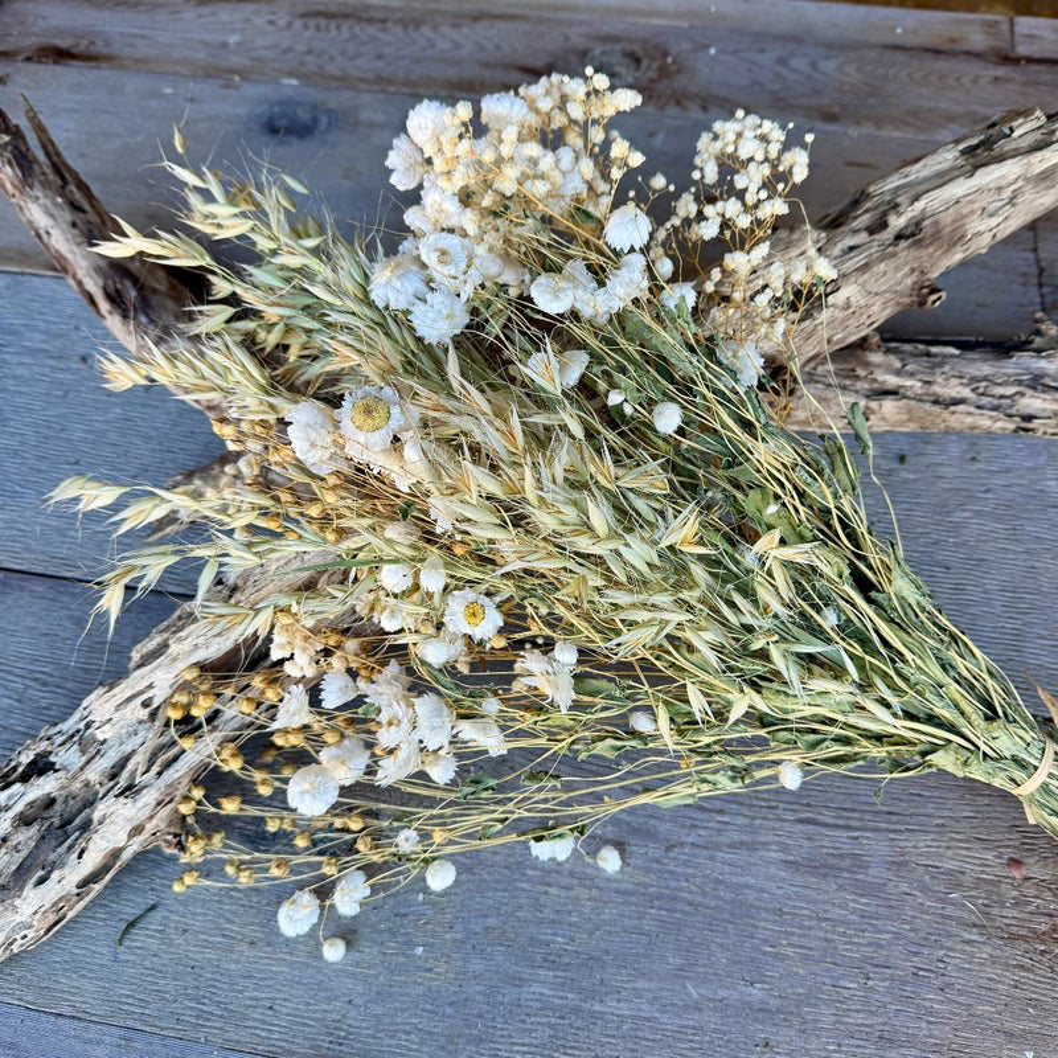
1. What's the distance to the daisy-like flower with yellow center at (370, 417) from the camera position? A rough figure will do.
About 0.46 meters
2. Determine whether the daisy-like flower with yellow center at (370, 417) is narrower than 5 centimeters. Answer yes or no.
Yes
